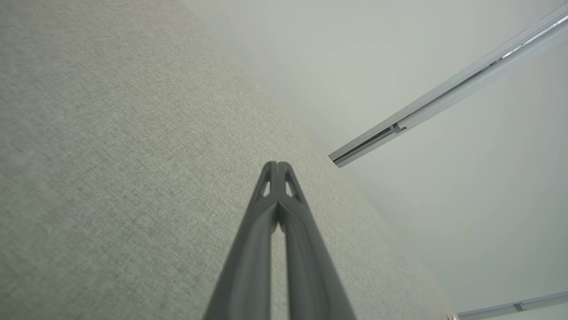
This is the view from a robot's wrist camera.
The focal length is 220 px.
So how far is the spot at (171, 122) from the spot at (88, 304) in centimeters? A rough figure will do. 14 centimeters
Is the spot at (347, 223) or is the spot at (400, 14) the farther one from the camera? the spot at (400, 14)
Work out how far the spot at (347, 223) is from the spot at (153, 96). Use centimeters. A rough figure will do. 29 centimeters
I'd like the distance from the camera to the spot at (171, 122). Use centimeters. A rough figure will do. 19 centimeters
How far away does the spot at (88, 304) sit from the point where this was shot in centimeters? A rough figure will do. 10 centimeters
